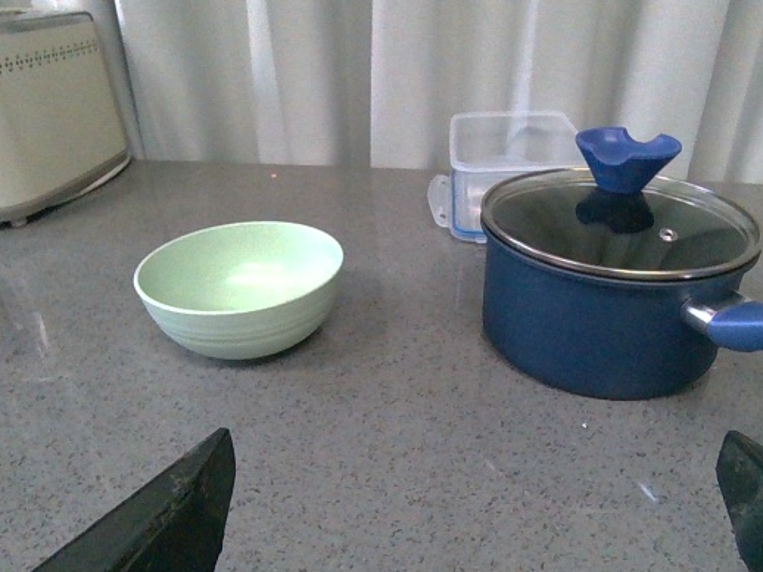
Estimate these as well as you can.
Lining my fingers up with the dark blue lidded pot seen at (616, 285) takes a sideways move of 95 mm right.
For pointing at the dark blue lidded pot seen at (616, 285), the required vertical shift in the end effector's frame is down.
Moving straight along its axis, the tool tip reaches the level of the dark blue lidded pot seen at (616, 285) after 196 mm.
